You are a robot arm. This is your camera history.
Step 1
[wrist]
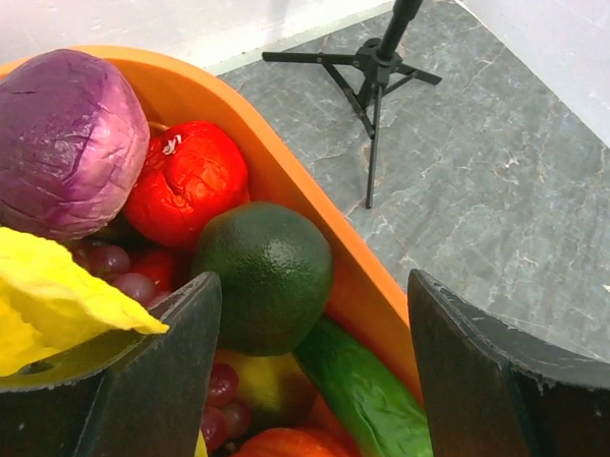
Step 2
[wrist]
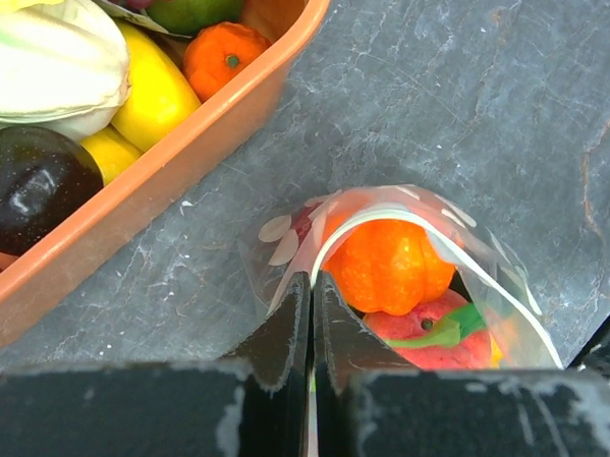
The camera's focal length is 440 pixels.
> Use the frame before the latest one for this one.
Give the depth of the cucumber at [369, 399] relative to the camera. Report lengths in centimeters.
17.2 centimetres
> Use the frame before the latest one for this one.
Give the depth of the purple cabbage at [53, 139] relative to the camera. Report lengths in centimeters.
14.2 centimetres
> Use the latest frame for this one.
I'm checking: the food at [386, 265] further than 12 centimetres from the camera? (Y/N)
Y
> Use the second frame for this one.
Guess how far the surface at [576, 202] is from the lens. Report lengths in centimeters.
39.5 centimetres
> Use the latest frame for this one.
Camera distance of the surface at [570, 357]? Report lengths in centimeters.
37.9 centimetres
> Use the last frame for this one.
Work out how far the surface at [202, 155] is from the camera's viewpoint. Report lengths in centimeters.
26.2 centimetres
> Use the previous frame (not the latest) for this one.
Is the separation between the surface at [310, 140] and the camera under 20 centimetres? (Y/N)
N
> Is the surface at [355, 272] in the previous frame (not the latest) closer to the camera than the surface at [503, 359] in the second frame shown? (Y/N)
Y
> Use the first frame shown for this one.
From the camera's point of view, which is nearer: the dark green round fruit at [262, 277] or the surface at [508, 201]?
The dark green round fruit at [262, 277]
